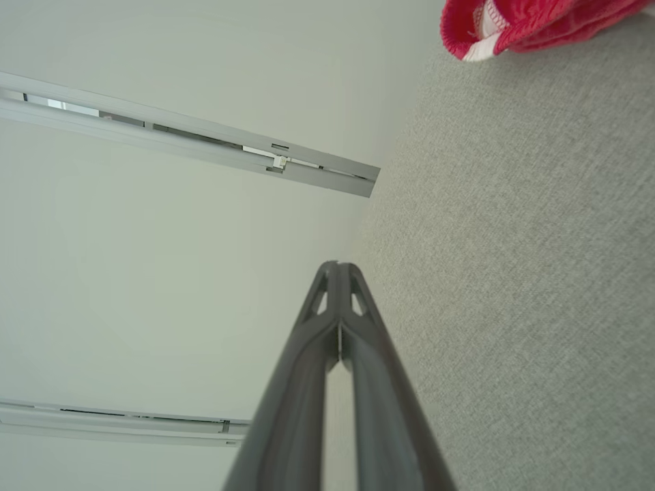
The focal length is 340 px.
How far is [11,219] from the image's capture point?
50.0 centimetres

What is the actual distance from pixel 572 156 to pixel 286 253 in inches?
18.24

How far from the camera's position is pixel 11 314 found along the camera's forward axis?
1.854 ft

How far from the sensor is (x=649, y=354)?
0.114 m

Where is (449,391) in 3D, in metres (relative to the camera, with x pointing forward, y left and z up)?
(0.209, -0.074, -0.089)

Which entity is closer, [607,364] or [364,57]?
[607,364]

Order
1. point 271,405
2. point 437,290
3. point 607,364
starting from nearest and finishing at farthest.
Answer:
point 271,405
point 607,364
point 437,290

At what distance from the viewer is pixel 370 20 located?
0.495 meters

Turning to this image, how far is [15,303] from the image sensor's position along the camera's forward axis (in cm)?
55.9

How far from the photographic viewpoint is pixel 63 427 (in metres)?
0.666

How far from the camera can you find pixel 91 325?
59.1 centimetres

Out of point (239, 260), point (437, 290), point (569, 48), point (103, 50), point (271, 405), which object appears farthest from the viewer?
point (239, 260)

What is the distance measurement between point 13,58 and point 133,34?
0.160 m

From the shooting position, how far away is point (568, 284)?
146 millimetres

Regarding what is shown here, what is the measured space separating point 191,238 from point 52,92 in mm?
264

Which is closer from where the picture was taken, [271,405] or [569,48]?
[271,405]

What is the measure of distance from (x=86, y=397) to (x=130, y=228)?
15.31 inches

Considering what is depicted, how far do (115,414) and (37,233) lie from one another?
40.4cm

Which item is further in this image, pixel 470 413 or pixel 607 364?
pixel 470 413

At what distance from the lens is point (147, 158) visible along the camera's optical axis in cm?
48.7

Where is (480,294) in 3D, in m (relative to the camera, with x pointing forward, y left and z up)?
(0.196, -0.088, -0.028)

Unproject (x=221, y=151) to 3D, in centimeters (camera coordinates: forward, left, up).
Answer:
(49.5, 15.6, 13.9)

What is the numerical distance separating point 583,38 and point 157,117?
48.0 centimetres
